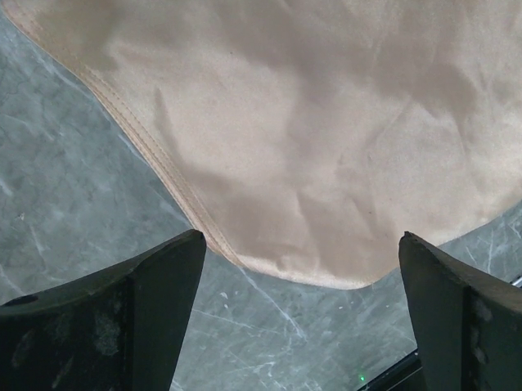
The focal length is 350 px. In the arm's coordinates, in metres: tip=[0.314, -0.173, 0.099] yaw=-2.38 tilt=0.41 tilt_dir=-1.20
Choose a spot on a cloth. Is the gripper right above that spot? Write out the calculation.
Cloth: pixel (336, 154)
Where the gripper would land: (282, 156)
Offset right in the picture ≈ 0.035 m
Offset up in the picture ≈ 0.000 m
Picture right, in the arm's axes = (cos(yaw), sin(yaw)) = (cos(-2.38), sin(-2.38)) = (-0.724, -0.690)
Picture up, in the arm's axes = (-sin(yaw), cos(yaw)) = (0.690, -0.724)
Move = offset right × picture right + offset up × picture up = 0.035 × (-0.724, -0.690) + 0.000 × (0.690, -0.724) = (-0.025, -0.024) m
New position = tip + move = (0.314, -0.173) + (-0.025, -0.024) = (0.289, -0.197) m
Length of the move = √((-0.025)² + (-0.024)²) = 0.035 m
Lined up (within 0.02 m)? 0.035 ≥ 0.02, so no
